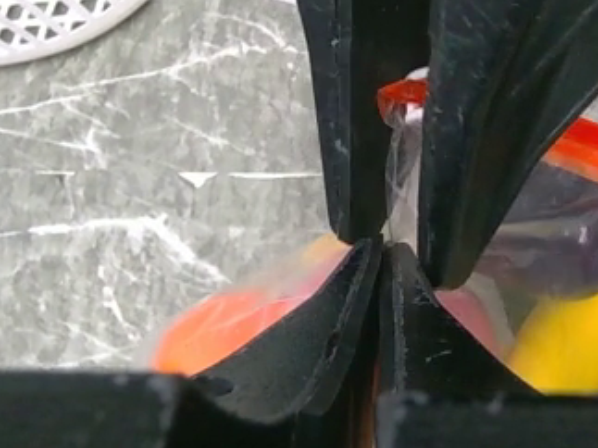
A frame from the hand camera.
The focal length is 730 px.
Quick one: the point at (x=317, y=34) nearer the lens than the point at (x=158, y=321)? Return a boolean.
True

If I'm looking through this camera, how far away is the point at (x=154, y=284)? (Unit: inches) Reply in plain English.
Roughly 18.7 in from the viewpoint.

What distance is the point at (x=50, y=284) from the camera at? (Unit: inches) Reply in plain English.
19.8 in or so.

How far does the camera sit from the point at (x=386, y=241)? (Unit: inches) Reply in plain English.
The depth is 5.7 in.

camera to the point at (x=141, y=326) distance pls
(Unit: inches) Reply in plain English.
Around 18.5 in.

